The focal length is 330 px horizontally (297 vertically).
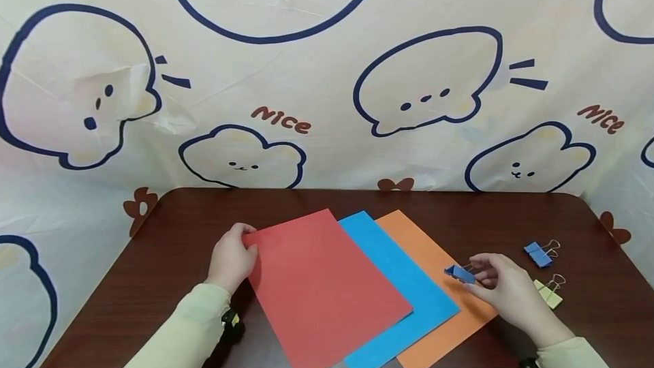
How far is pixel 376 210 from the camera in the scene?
71.7 cm

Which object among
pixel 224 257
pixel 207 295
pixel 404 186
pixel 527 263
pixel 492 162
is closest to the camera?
pixel 207 295

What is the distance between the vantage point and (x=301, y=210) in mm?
744

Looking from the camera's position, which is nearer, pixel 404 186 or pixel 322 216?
pixel 322 216

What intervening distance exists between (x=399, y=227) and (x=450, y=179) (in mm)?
180

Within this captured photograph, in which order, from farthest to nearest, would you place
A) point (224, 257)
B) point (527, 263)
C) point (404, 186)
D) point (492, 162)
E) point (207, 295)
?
point (404, 186) > point (492, 162) > point (527, 263) > point (224, 257) > point (207, 295)

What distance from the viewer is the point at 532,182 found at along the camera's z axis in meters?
0.71

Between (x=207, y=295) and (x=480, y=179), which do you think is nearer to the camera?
(x=207, y=295)

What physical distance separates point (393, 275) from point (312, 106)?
36.5cm

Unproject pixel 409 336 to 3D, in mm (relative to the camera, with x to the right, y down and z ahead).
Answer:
(129, 265, 505)

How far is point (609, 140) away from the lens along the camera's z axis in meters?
0.60

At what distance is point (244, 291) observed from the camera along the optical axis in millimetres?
582

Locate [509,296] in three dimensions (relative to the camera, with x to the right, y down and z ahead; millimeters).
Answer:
(257, 177, 439)

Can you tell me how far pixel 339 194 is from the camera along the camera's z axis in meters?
0.78

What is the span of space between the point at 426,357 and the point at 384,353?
0.06 meters

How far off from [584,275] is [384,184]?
438 mm

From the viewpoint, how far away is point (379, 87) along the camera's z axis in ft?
1.79

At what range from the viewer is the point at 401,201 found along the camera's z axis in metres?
0.75

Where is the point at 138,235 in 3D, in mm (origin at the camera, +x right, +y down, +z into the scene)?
(-373, 114, 694)

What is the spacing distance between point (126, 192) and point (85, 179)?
117 mm

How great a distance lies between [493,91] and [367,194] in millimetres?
367

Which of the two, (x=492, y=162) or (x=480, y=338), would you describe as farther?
(x=492, y=162)

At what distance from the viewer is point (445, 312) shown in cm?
52.8
